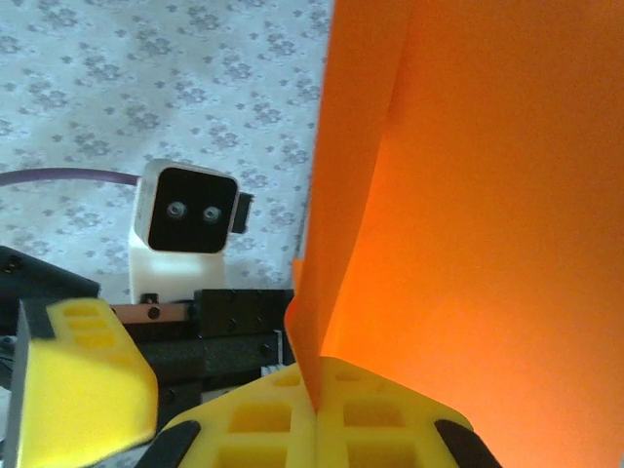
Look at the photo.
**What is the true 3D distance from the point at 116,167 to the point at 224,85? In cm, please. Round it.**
21 cm.

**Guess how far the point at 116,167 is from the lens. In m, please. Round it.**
0.59 m.

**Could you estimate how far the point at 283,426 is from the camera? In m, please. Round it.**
0.07 m.

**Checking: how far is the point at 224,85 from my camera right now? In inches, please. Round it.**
24 in.

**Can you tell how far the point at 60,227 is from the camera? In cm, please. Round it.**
57 cm.

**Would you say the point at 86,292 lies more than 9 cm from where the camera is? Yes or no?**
Yes.

